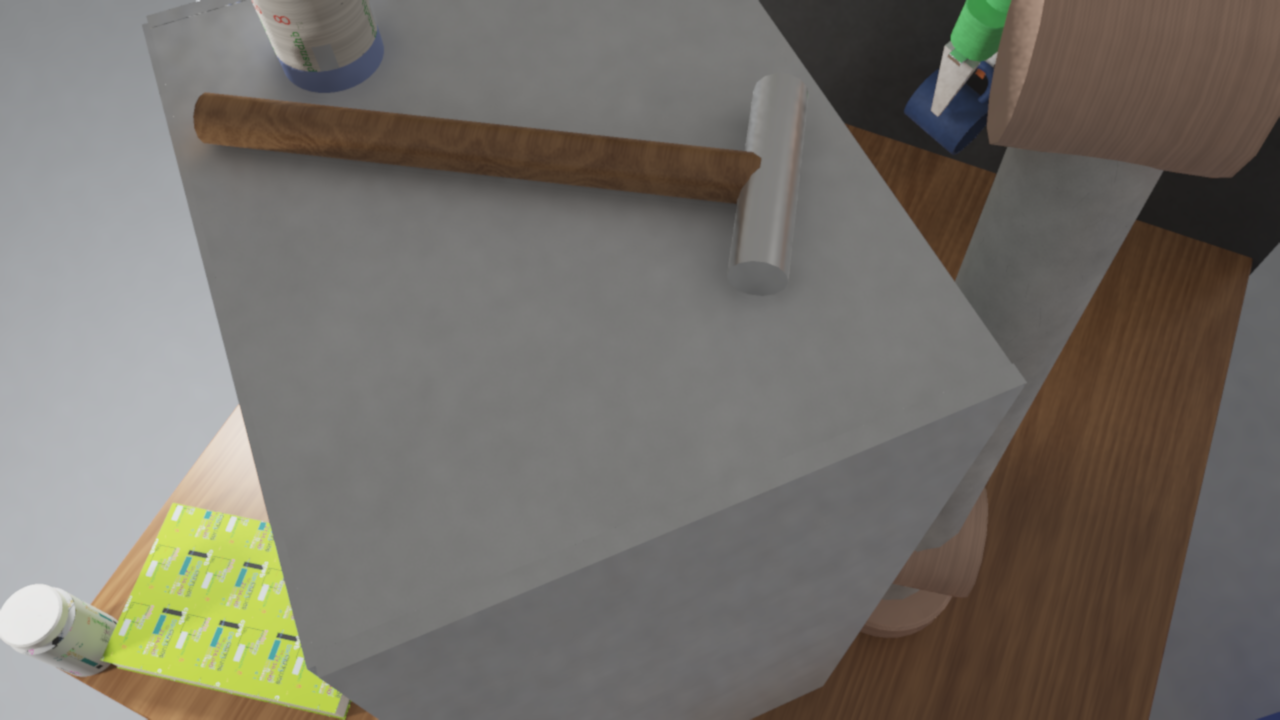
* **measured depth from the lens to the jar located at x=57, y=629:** 914 millimetres.
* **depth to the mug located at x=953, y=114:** 1127 millimetres.
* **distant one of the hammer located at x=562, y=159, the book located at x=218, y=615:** The book.
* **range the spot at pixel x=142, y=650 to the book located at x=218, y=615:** 76 millimetres.
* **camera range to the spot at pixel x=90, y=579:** 1772 millimetres.
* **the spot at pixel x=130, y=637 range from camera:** 989 millimetres.
